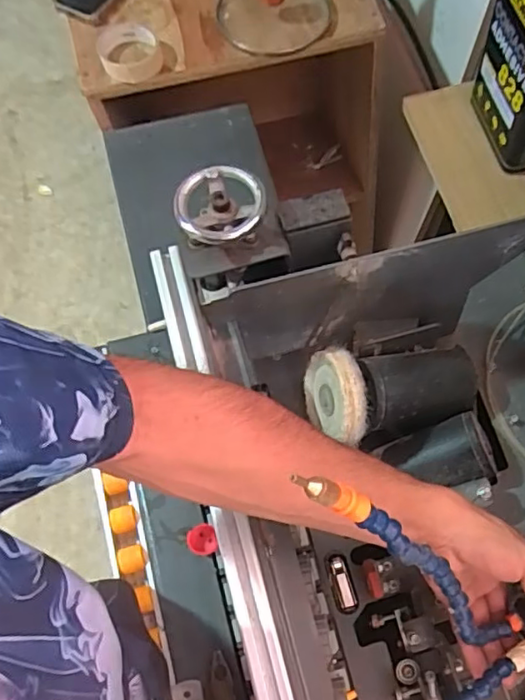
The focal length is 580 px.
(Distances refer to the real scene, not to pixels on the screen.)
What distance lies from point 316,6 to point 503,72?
282 mm

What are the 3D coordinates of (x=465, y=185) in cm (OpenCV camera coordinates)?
(37.9, -29.5, 108.6)

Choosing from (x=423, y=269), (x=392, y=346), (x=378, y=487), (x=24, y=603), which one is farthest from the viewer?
(x=392, y=346)

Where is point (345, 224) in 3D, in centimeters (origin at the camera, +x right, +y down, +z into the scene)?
(7.5, -10.3, 51.7)

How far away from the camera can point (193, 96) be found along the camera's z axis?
964 mm

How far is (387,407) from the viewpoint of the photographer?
56.2 centimetres

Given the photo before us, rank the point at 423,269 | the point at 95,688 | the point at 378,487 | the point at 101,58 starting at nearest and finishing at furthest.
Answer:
the point at 95,688 → the point at 378,487 → the point at 423,269 → the point at 101,58

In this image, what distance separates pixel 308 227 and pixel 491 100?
1.757 ft

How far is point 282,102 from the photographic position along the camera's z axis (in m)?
1.334

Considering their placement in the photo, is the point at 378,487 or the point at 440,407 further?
the point at 440,407

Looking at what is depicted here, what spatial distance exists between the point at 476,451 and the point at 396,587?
163mm

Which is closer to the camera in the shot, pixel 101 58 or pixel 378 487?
pixel 378 487

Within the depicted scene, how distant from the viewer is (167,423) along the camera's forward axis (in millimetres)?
346

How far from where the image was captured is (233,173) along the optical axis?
0.511m

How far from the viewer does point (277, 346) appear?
0.603 m

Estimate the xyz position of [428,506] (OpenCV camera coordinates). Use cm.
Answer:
(12.2, 11.4, 39.6)

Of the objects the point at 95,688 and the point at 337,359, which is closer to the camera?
the point at 95,688

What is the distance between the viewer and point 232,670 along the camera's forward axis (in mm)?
526

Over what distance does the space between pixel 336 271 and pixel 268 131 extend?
3.374 ft

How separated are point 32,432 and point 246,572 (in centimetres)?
26.0

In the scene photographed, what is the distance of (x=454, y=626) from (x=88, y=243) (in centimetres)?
156.5

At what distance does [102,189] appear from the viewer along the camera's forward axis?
71.37 inches

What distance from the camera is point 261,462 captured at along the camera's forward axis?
0.359 meters
